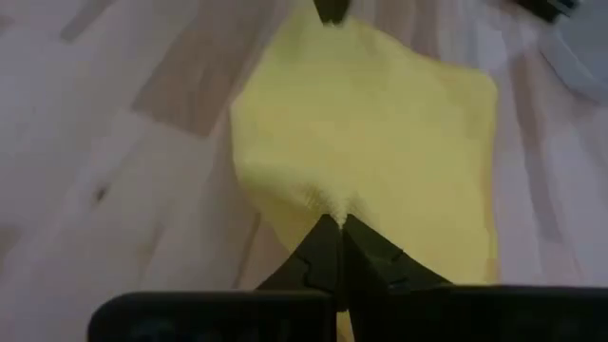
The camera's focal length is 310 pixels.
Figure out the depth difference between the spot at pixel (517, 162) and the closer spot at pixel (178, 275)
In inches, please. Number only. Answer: 5.4
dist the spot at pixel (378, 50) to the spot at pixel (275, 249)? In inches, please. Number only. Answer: 7.3
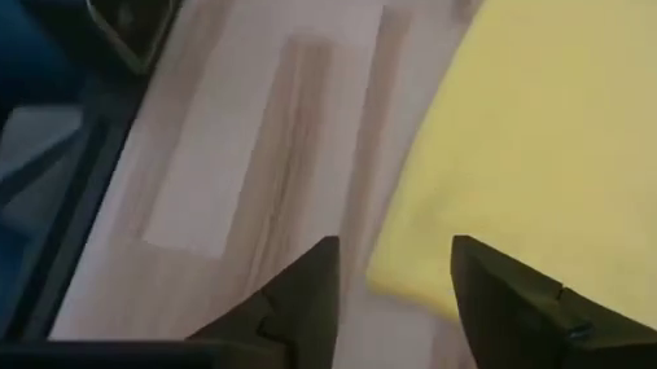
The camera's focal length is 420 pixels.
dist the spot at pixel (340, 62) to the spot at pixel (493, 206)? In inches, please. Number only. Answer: 3.7
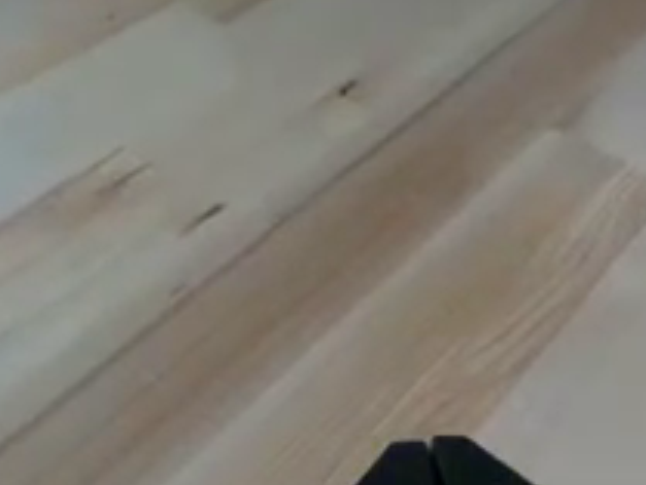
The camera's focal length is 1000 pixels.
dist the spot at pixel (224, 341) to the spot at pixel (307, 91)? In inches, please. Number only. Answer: 4.4
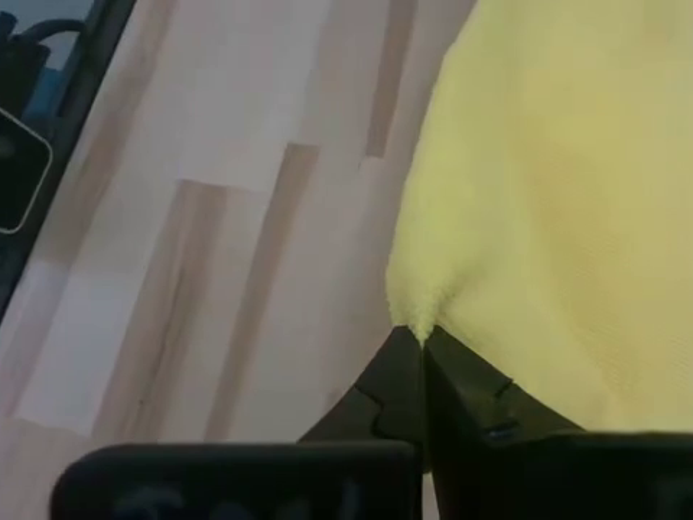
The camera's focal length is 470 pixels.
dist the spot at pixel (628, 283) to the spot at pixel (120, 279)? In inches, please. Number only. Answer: 8.0
